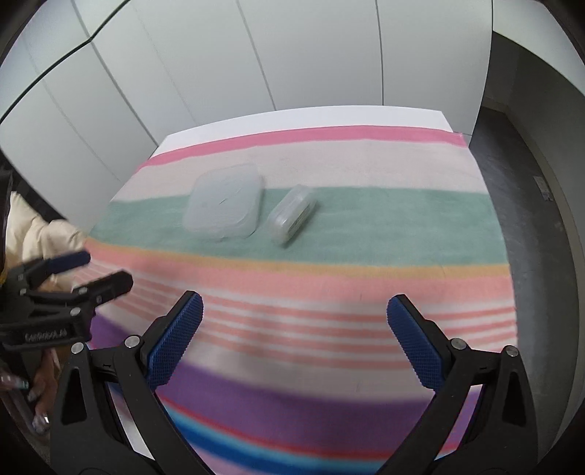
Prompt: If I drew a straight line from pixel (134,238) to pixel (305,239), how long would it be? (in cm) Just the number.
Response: 24.4

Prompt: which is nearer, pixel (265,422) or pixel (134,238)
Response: pixel (265,422)

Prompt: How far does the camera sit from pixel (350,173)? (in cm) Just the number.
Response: 23.3

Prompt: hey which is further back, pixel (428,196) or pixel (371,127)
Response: pixel (371,127)

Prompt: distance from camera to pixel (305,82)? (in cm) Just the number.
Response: 75.2

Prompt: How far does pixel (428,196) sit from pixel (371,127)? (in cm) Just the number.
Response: 13.0

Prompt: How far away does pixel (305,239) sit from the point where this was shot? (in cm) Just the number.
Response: 20.4

